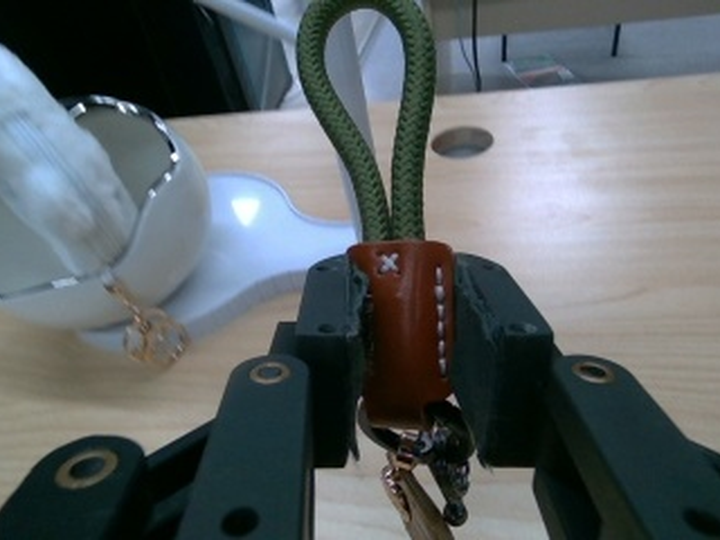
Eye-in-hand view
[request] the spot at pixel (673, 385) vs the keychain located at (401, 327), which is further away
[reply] Looks like the spot at pixel (673, 385).
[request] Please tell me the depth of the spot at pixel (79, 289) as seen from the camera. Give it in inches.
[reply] Approximately 9.3 in.
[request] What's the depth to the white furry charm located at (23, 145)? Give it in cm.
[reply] Looks like 19.4 cm.
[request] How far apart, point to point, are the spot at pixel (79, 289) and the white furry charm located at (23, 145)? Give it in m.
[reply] About 0.072 m, straight-line.
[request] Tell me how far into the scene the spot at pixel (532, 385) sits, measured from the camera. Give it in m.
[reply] The depth is 0.073 m.
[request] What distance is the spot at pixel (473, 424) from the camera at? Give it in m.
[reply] 0.081 m from the camera.
